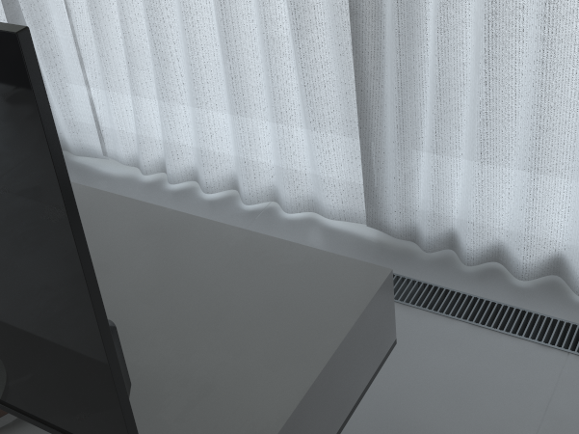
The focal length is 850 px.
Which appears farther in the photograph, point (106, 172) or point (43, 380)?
point (106, 172)

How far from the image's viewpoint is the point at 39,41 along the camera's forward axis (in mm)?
2953

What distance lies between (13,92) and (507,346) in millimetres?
1626

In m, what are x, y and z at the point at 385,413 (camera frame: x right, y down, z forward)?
(0.23, 0.46, 2.10)

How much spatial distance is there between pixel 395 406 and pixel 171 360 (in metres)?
0.73

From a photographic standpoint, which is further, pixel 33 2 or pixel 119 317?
pixel 33 2

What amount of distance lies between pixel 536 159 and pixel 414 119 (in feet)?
1.13

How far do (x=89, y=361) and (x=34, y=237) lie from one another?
202 mm

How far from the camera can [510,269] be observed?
2443 mm

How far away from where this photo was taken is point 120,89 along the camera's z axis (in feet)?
9.56

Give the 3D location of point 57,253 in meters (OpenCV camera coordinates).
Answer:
(-0.29, 0.05, 1.08)

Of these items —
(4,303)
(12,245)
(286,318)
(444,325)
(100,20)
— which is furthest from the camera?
(100,20)

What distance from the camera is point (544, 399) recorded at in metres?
2.09

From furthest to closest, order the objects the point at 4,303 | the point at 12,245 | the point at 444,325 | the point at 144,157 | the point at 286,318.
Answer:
the point at 144,157, the point at 444,325, the point at 286,318, the point at 4,303, the point at 12,245

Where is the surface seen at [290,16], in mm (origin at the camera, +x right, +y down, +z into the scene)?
(3, -556, 2328)

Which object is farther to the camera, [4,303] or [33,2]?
[33,2]

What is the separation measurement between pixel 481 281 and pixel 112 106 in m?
1.38

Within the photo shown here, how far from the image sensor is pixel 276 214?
282cm

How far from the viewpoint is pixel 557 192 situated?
2255mm

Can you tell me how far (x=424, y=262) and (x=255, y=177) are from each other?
0.62m

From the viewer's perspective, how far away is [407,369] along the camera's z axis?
7.25 feet

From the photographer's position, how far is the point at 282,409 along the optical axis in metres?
1.47

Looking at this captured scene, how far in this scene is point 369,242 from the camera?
2.65 metres
